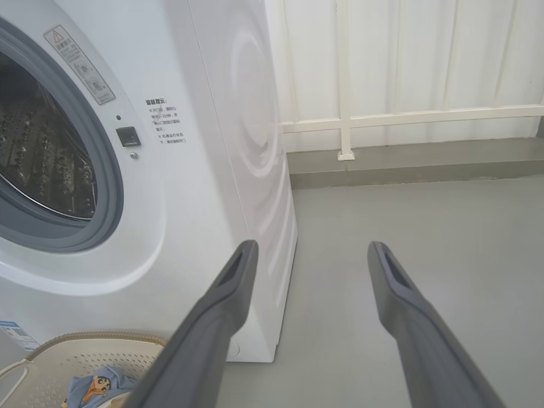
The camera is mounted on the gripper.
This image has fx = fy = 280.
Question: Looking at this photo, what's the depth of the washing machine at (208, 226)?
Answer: The z-distance from the camera to the washing machine at (208, 226) is 14.6 inches.

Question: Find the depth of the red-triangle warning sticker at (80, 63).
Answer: Measured from the camera, the red-triangle warning sticker at (80, 63) is 12.6 inches away.

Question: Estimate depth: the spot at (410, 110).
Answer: The camera sees the spot at (410, 110) at a depth of 44.4 inches.

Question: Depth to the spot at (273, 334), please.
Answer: The spot at (273, 334) appears at a camera distance of 21.1 inches.

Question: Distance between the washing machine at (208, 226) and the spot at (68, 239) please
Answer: distance from the washing machine at (208, 226) to the spot at (68, 239) is roughly 9.9 inches

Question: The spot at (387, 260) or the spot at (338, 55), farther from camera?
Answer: Of the spot at (387, 260) and the spot at (338, 55), the more distant from the viewpoint is the spot at (338, 55).

